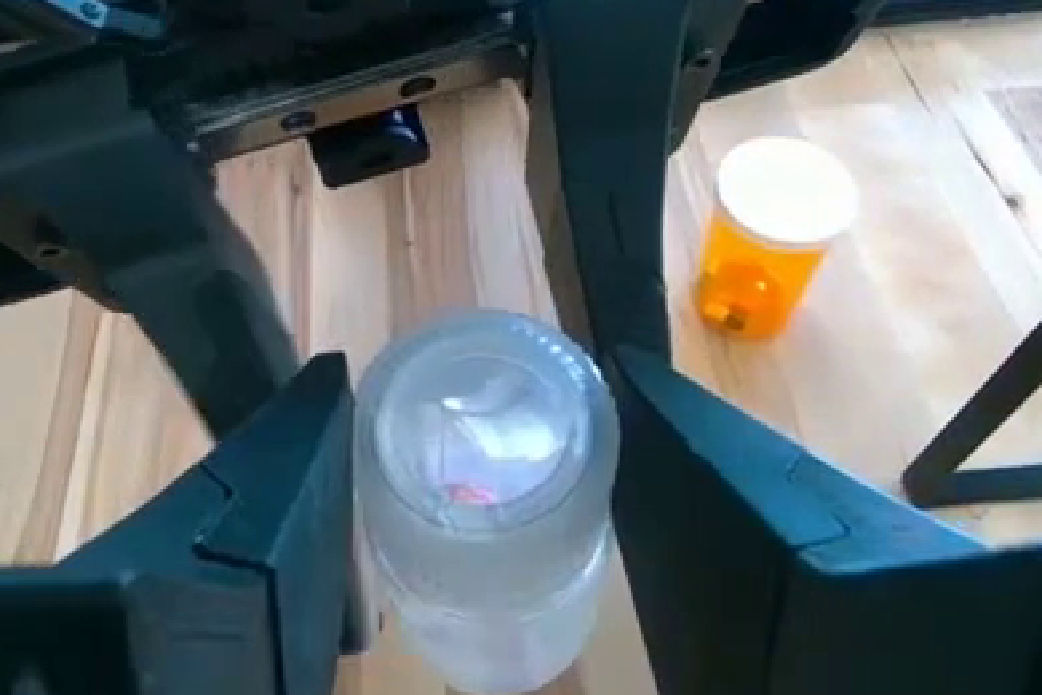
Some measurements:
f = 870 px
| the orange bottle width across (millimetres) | 37 |
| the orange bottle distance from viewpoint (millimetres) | 292 |
